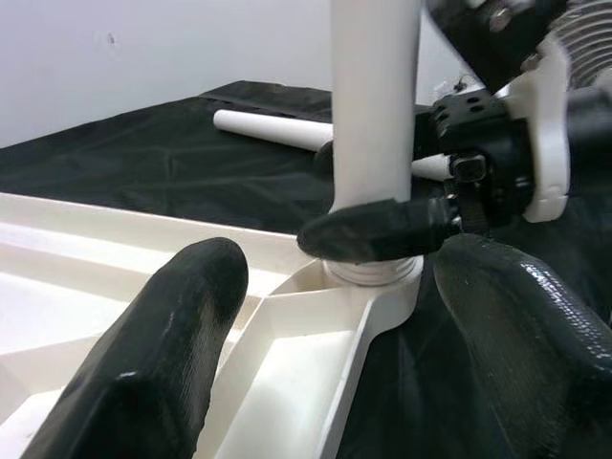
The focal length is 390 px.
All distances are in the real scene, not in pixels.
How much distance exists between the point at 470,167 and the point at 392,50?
58 mm

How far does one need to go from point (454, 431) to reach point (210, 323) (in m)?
0.134

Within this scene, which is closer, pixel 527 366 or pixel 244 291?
pixel 527 366

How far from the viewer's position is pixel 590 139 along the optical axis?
0.497ft

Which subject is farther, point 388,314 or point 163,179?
point 163,179

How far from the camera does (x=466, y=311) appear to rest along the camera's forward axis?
0.087 metres

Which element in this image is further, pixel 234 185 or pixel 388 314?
pixel 234 185

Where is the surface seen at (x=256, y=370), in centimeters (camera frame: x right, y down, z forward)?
(-2.4, 6.8, 18.2)

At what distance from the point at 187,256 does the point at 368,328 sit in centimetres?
12.6

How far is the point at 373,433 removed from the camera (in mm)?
163

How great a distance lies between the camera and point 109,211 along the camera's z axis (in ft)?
0.848

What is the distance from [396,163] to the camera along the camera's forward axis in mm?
173

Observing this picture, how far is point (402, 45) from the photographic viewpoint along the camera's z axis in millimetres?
152

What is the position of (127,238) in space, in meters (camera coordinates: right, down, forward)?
(-0.121, 0.009, 0.260)

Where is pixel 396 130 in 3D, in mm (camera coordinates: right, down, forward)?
(38, -41, 167)

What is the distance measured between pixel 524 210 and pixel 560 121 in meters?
0.039

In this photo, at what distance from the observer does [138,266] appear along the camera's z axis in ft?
0.790

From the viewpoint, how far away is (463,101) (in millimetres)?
180

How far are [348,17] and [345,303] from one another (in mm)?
127

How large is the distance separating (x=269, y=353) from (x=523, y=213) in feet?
0.443

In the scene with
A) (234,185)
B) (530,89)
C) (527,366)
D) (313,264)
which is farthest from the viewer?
(234,185)

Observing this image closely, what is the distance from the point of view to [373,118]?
164mm

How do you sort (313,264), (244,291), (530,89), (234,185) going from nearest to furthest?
(244,291) < (530,89) < (313,264) < (234,185)
